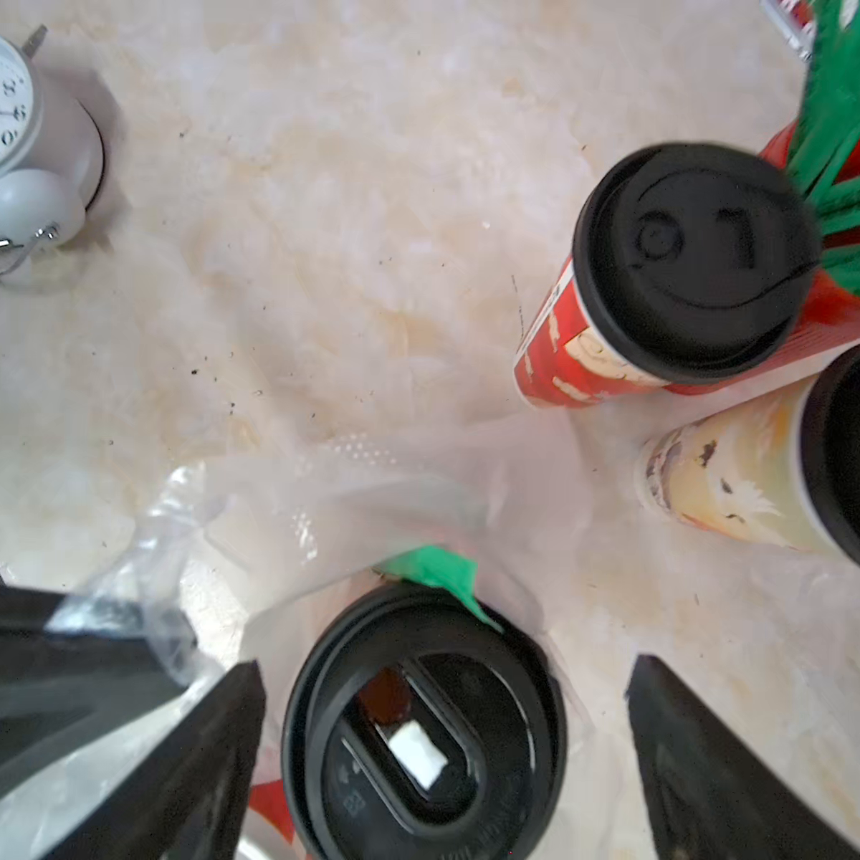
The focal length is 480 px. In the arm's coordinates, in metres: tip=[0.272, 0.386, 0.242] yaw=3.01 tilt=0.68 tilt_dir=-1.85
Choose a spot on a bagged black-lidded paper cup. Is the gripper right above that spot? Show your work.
Bagged black-lidded paper cup: pixel (421, 743)
Going straight down, the gripper lands at: (420, 645)
Error right in the image ≈ 0.001 m
Error up in the image ≈ -0.027 m
Image right, in the arm's axes = (cos(yaw), sin(yaw)) = (cos(3.01), sin(3.01)) = (-0.991, 0.131)
Image up, in the arm's axes = (-sin(yaw), cos(yaw)) = (-0.131, -0.991)
Move = error right * image right + error up * image up = 0.001 * (-0.991, 0.131) + (-0.027) * (-0.131, -0.991) = (0.003, 0.027) m
Target = tip + move = (0.272, 0.386) + (0.003, 0.027) = (0.275, 0.413) m
Length of the move = sqrt(0.003^2 + 0.027^2) = 0.027 m
Lined up (within 0.02 m)? 0.027 >= 0.02, so no
